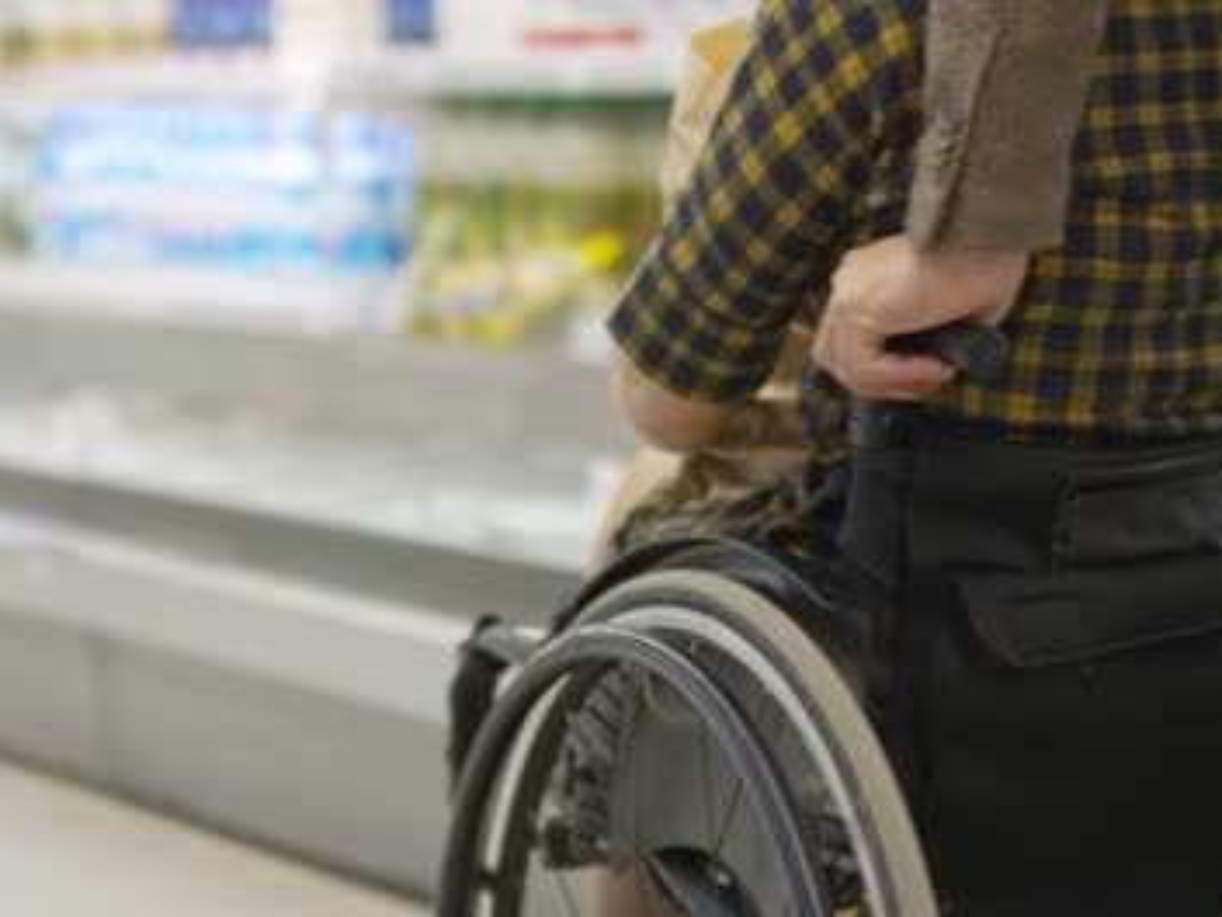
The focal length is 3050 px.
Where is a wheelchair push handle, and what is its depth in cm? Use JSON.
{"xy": [959, 349], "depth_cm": 161.8}
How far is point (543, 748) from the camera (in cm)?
188.5
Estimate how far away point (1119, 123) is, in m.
1.631
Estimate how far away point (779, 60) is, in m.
1.657
